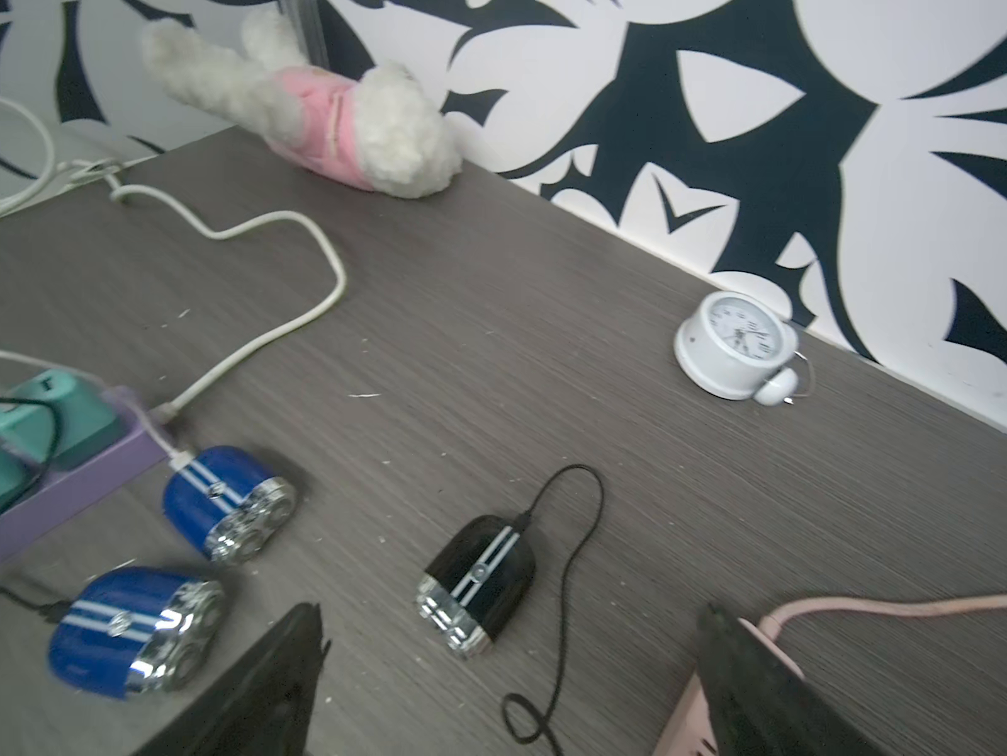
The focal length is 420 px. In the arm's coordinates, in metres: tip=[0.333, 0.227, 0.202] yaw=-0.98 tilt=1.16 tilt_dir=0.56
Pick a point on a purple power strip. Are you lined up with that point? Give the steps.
Purple power strip: at (73, 489)
Going straight down, the gripper lands at: (501, 703)
Offset right in the picture: about -0.277 m
Offset up in the picture: about 0.097 m
Picture right, in the arm's axes = (cos(yaw), sin(yaw)) = (cos(-0.98), sin(-0.98)) = (0.557, -0.830)
Picture up, in the arm's axes = (-sin(yaw), cos(yaw)) = (0.830, 0.557)
Move = offset right * picture right + offset up * picture up = -0.277 * (0.557, -0.830) + 0.097 * (0.830, 0.557) = (-0.074, 0.284) m
Target = tip + move = (0.333, 0.227) + (-0.074, 0.284) = (0.259, 0.511) m
Distance to move = sqrt((-0.074)^2 + 0.284^2) = 0.293 m
Lined up (within 0.02 m)? 0.293 >= 0.02, so no
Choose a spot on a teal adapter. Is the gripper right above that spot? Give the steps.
Teal adapter: at (22, 423)
Going straight down, the gripper lands at: (501, 703)
Offset right in the picture: about -0.275 m
Offset up in the picture: about 0.109 m
Picture right, in the arm's axes = (cos(yaw), sin(yaw)) = (cos(-0.98), sin(-0.98)) = (0.557, -0.830)
Picture up, in the arm's axes = (-sin(yaw), cos(yaw)) = (0.830, 0.557)
Move = offset right * picture right + offset up * picture up = -0.275 * (0.557, -0.830) + 0.109 * (0.830, 0.557) = (-0.063, 0.289) m
Target = tip + move = (0.333, 0.227) + (-0.063, 0.289) = (0.270, 0.516) m
Distance to move = sqrt((-0.063)^2 + 0.289^2) = 0.296 m
Lined up (within 0.02 m)? 0.296 >= 0.02, so no
